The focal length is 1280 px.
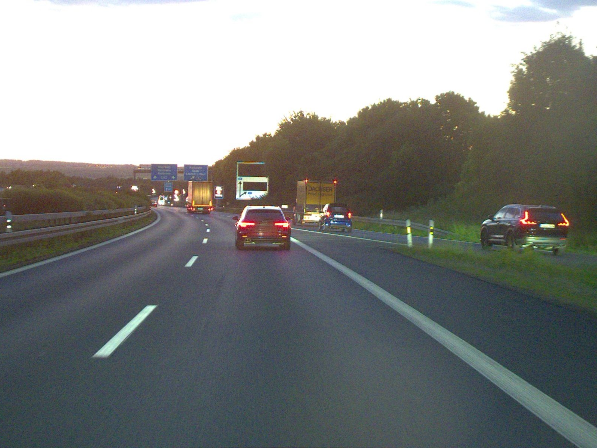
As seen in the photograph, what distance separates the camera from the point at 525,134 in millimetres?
70945

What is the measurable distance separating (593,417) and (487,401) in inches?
34.5

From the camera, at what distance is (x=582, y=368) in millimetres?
11946

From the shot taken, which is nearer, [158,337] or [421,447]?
[421,447]

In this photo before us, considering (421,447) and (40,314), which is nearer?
(421,447)

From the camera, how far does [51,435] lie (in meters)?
8.38

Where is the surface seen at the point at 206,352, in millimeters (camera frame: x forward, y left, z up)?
(12872, 929, -1284)

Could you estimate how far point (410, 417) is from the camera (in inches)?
356

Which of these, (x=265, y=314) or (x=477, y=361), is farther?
(x=265, y=314)

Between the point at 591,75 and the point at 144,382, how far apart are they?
2281 inches

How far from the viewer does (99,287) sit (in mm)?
22779

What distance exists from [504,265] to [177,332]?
1677cm

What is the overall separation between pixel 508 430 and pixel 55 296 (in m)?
12.9

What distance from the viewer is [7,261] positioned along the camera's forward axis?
29.8 meters

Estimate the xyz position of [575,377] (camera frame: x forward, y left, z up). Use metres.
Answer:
(11.26, -2.42, -1.33)

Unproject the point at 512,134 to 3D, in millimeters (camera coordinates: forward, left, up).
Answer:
(71471, -11912, 4921)

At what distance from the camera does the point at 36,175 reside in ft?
184

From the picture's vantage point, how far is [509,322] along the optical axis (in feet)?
53.2

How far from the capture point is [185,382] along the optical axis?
10.9 m

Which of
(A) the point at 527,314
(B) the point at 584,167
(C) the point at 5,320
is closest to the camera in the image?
(C) the point at 5,320

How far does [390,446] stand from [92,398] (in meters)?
2.93

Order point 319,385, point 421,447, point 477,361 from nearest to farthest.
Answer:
point 421,447 → point 319,385 → point 477,361

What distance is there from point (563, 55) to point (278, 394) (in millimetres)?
62884
